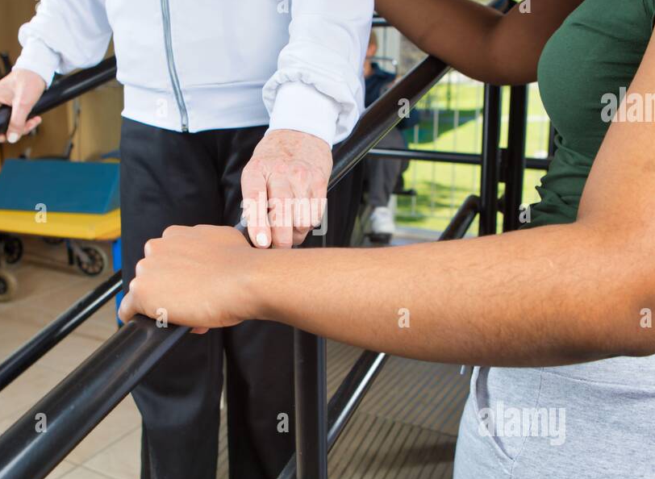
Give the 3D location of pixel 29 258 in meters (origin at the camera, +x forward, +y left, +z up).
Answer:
(5.22, 2.10, -0.13)

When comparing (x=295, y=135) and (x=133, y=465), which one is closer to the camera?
(x=295, y=135)

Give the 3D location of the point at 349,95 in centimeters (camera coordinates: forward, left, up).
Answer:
(96, -3, 18)

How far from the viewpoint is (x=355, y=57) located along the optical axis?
1015 millimetres

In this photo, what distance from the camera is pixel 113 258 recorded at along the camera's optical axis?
4559 mm

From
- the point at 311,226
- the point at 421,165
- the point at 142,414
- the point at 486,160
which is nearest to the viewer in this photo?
the point at 311,226

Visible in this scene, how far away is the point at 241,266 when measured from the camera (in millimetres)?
611

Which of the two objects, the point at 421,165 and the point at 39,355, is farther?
the point at 421,165

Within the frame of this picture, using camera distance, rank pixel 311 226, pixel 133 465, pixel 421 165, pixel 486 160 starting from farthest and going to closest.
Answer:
1. pixel 421 165
2. pixel 133 465
3. pixel 486 160
4. pixel 311 226

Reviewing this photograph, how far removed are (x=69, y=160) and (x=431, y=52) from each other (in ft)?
13.7

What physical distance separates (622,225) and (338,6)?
58 centimetres

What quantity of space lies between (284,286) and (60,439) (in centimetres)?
20

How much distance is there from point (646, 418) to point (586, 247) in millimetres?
357

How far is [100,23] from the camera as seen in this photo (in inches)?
55.4

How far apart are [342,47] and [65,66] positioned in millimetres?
639

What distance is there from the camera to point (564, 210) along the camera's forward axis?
33.7 inches

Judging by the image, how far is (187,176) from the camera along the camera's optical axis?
120 centimetres

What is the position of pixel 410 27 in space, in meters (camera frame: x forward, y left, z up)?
(1.30, -0.14, 0.36)

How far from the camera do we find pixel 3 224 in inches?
164

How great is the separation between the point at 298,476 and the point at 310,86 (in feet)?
1.58

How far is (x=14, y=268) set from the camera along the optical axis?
194 inches

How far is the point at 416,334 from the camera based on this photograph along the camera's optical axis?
0.57 m

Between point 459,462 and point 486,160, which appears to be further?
point 486,160
